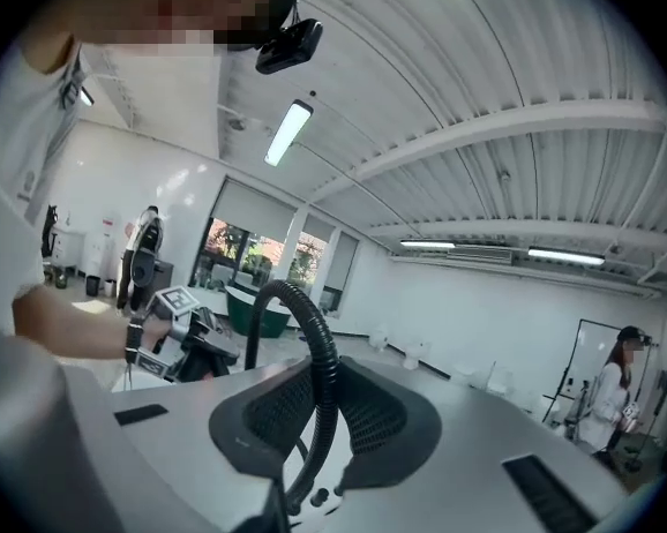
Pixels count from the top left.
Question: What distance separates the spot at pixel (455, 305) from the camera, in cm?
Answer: I'd estimate 344.5cm.

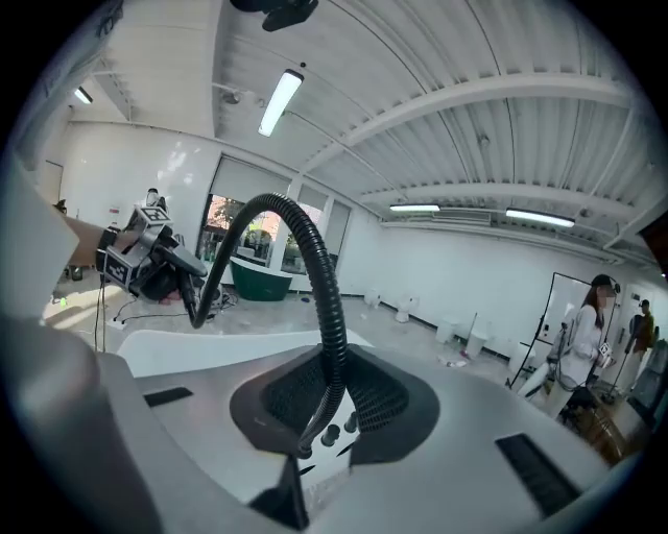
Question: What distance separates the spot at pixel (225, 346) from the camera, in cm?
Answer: I'd estimate 73.4cm.

